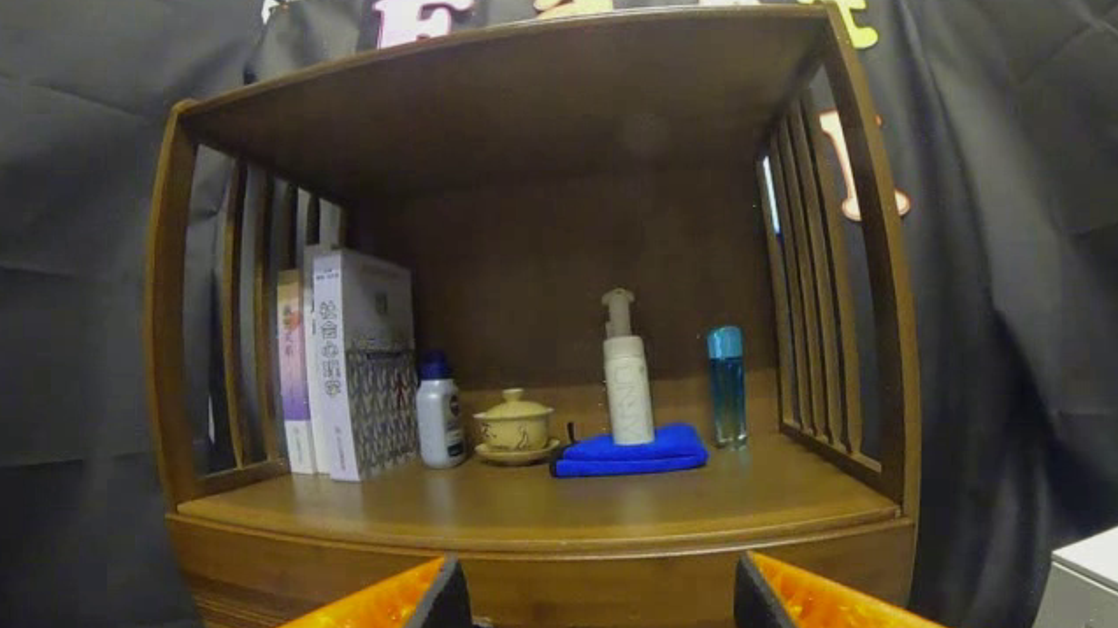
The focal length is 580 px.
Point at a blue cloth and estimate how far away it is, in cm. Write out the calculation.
Position in the image: (674, 451)
Edge pixels: (559, 458), (702, 444)
Size in the image = sqrt((702 - 559)^2 + (458 - 444)^2) = 144 px
True size ≈ 13.1 cm
Depth = focal length * true size / size in the image = 580 * 13.1 / 144 = 52.8 cm
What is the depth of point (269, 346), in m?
0.52
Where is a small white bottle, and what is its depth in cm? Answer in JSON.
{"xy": [439, 395], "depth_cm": 56.7}
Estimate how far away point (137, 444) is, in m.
0.76
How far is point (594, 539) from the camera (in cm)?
32.7
